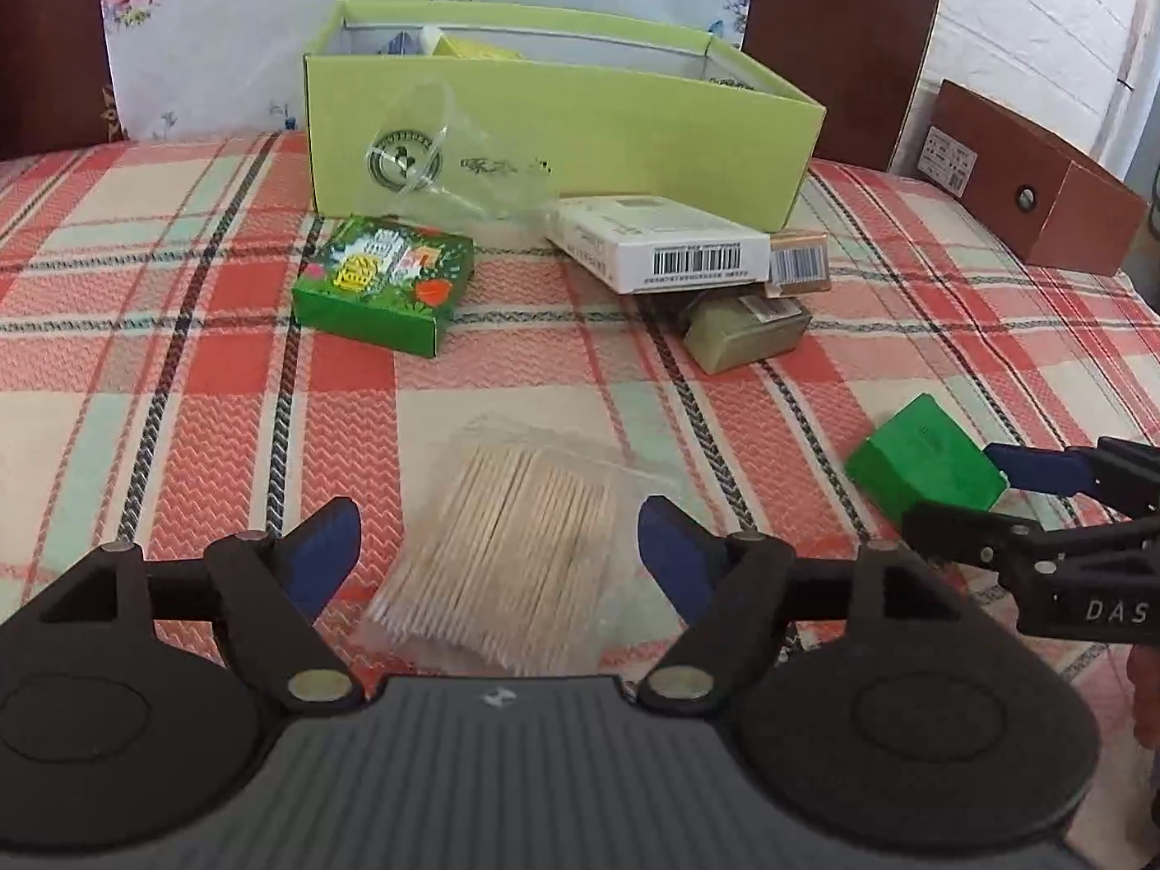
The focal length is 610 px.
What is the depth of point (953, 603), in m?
0.07
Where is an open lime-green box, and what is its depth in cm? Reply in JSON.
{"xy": [565, 129], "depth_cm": 28.0}
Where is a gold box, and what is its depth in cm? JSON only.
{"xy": [800, 261], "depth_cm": 22.3}
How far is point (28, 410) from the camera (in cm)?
18.6
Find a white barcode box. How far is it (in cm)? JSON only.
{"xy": [660, 248], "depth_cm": 20.7}
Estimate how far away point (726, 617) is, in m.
0.07
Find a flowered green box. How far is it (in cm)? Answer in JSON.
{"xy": [384, 286], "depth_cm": 23.4}
